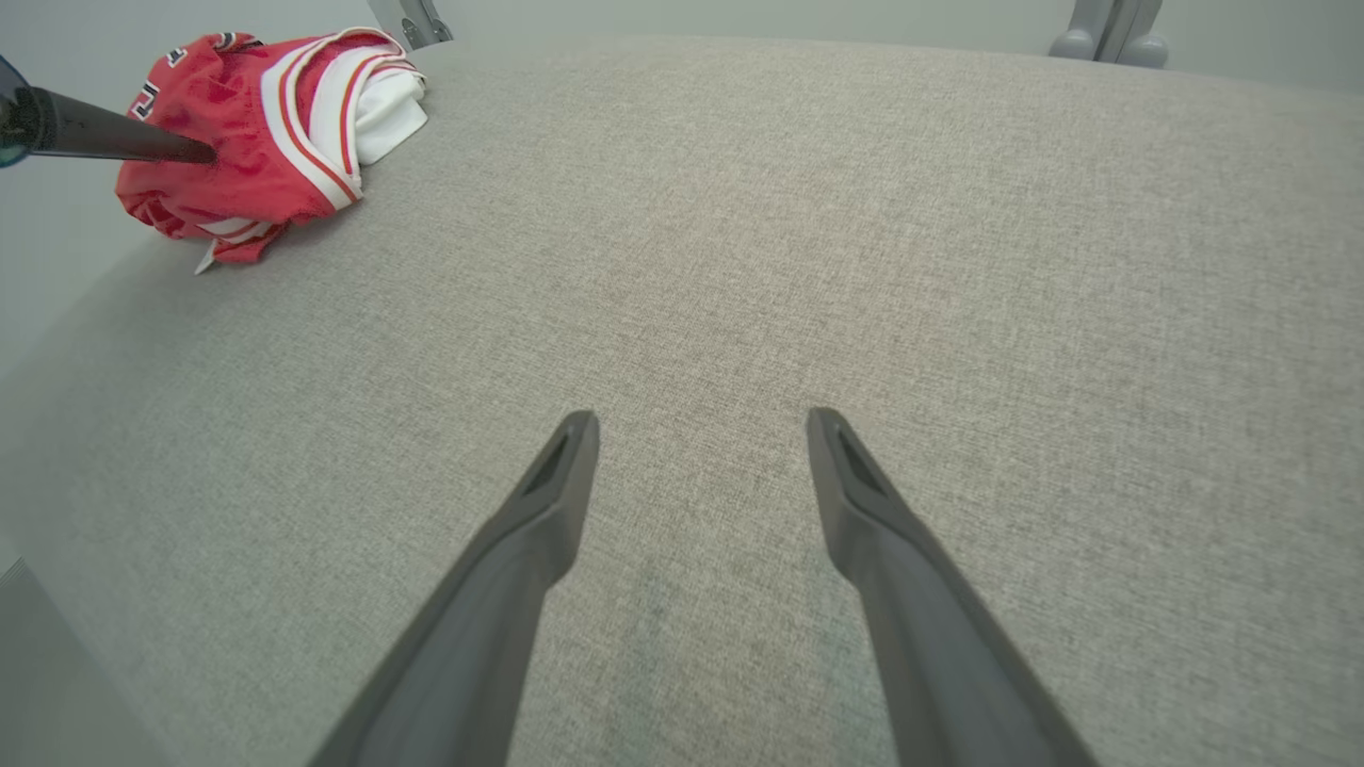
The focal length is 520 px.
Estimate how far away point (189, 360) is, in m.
0.264
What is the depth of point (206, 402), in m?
0.245
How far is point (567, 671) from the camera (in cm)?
14.8
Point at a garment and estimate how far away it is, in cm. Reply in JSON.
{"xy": [257, 128], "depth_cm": 28.0}
